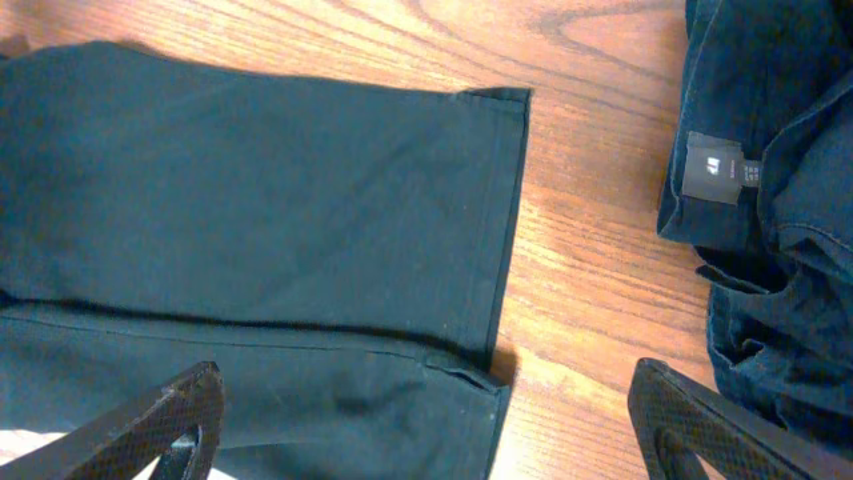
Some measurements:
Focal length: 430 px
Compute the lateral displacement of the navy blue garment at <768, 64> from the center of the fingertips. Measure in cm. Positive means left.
-19.7
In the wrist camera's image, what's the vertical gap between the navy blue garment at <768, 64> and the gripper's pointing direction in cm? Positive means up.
6.0
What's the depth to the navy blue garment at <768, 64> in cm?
24.5
